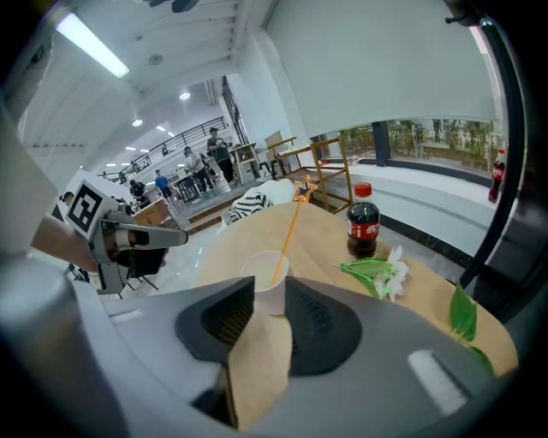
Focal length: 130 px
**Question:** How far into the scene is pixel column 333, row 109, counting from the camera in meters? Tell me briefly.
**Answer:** That's 0.929 meters.

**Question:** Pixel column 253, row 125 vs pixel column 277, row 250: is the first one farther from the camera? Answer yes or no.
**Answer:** Yes

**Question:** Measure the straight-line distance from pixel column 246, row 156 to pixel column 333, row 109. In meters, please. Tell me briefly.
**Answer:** ~2.008 meters

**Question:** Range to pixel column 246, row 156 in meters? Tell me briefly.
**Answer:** The camera is 2.583 meters from pixel column 246, row 156.

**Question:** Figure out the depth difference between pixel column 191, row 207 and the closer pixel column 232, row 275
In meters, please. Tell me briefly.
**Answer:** Pixel column 191, row 207 is 2.430 meters farther back.

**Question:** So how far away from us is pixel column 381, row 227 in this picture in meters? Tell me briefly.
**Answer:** Around 0.802 meters.

